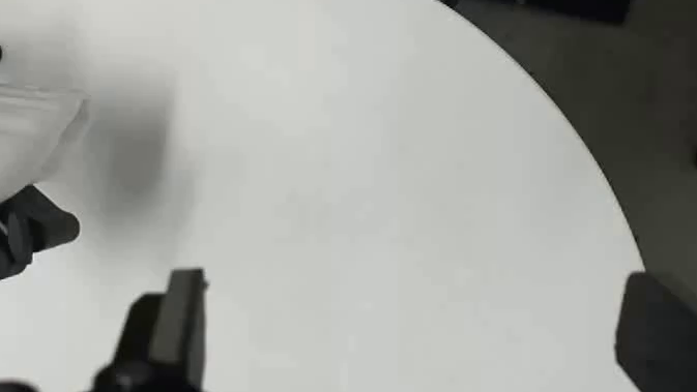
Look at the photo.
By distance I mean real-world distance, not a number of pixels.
measured distance the point at (335, 368) to the point at (650, 348) ... 60 cm
the point at (147, 108) depth estimate ... 75 cm
the point at (45, 246) depth ... 52 cm
the point at (220, 63) depth value ... 74 cm
